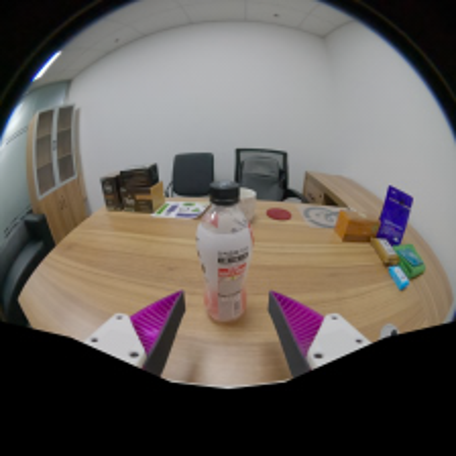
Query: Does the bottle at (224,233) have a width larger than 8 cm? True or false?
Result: false
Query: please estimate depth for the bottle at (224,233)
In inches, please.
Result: 6.8
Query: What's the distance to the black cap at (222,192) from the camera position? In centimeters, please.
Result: 16.5
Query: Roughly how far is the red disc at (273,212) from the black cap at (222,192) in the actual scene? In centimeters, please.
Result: 46.2
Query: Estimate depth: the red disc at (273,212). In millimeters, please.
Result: 598
